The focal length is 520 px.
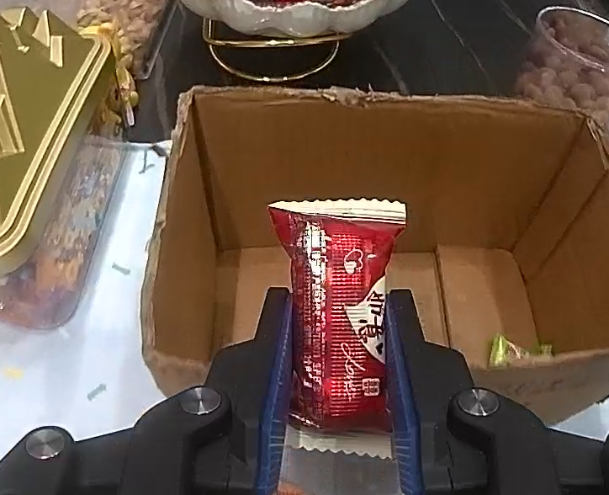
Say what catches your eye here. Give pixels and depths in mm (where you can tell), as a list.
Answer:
- small green-wrapped candy (511, 352)
- red snack packet (341, 317): 112 mm
- gold-lidded clear container (0, 149)
- cardboard box (395, 141): 281 mm

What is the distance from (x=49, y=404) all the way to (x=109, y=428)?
47 mm

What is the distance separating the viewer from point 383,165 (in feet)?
0.975

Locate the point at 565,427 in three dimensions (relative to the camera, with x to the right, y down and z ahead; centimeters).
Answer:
(17.4, 12.9, 30.7)

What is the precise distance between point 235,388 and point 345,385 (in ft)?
0.103

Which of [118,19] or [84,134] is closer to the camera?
[84,134]

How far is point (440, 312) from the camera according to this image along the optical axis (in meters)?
0.349

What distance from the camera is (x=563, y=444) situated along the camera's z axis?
0.234ft

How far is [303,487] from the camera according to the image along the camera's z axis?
29.2cm

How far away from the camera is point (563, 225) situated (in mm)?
303

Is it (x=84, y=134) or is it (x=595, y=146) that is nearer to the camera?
(x=595, y=146)

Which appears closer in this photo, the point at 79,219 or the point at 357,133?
the point at 357,133

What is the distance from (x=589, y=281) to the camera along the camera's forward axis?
0.897 feet

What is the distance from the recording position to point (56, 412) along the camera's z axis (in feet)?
1.006

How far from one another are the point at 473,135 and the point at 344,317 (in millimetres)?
202

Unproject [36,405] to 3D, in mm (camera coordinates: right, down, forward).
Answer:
(-181, 112, 307)

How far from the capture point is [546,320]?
326 mm

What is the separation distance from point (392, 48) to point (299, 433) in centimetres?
49.8
